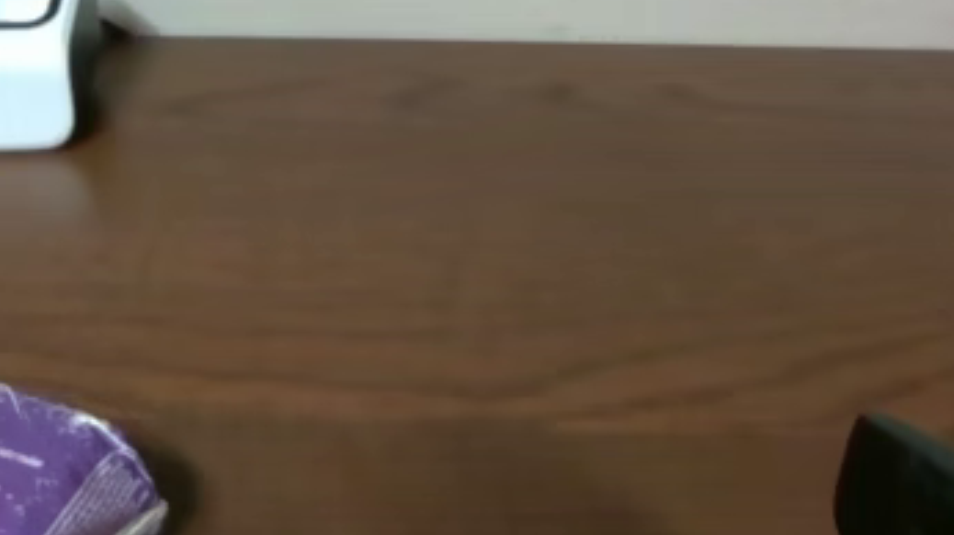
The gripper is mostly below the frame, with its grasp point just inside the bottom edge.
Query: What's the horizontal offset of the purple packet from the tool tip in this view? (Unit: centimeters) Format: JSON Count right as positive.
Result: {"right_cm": -7.9}
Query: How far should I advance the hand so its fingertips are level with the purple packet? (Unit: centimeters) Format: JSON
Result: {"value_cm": 9.5}
